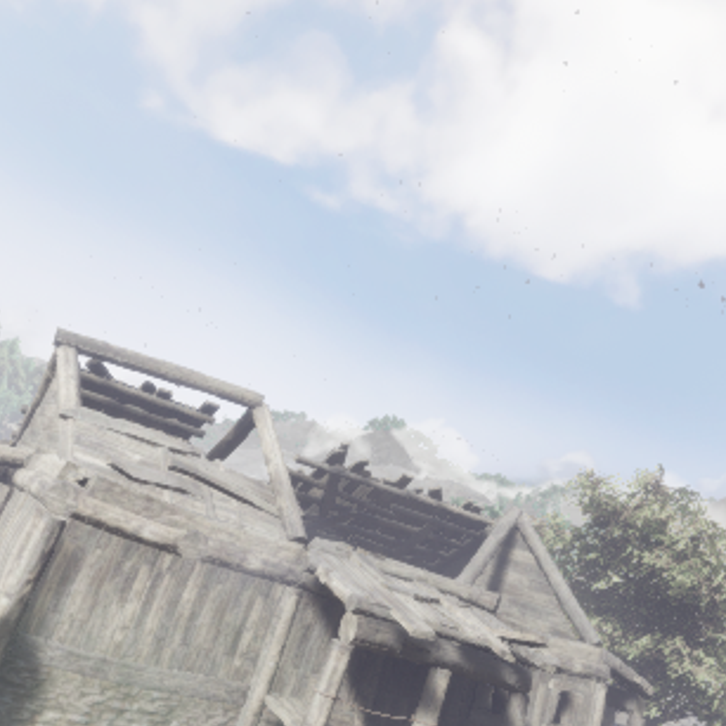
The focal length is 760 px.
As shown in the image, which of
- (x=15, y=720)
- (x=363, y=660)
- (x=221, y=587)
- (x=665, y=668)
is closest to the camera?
(x=15, y=720)

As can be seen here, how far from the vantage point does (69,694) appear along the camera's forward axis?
12205 millimetres

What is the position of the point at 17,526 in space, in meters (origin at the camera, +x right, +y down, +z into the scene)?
(-6.38, 3.11, 13.45)

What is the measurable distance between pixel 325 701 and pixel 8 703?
527cm

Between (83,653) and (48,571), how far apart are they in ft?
5.16

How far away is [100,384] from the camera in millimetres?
18257

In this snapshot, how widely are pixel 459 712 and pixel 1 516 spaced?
36.4 feet

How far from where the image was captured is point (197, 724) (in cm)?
1329

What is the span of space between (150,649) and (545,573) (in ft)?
40.3

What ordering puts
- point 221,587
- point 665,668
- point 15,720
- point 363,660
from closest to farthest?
point 15,720 → point 221,587 → point 363,660 → point 665,668

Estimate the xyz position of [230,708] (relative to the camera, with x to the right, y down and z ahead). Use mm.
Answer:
(-2567, 6731, 13695)

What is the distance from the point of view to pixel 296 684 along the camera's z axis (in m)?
14.4

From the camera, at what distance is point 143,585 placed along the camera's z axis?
43.0 ft

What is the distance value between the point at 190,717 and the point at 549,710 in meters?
9.28

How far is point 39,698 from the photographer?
1196 cm

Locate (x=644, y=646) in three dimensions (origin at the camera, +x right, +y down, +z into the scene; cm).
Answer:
(916, 946, 2390)

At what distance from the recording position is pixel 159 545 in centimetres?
1327

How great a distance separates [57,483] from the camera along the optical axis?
12.5 m

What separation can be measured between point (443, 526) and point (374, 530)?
2.18m

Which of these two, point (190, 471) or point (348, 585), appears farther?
point (190, 471)

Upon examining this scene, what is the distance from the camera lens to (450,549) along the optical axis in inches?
978

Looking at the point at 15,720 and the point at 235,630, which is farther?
the point at 235,630
